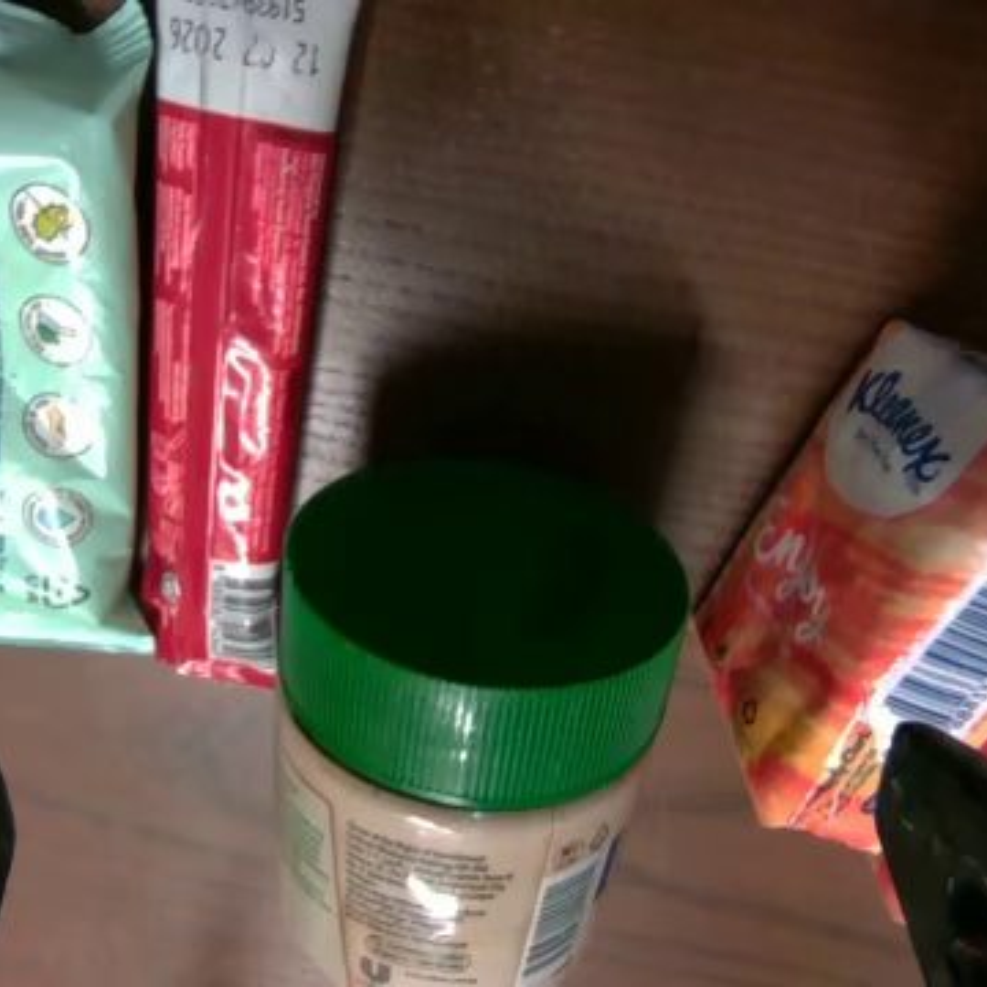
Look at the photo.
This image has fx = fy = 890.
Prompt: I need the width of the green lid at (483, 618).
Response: 5.9cm

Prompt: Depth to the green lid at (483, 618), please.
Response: 13.0cm

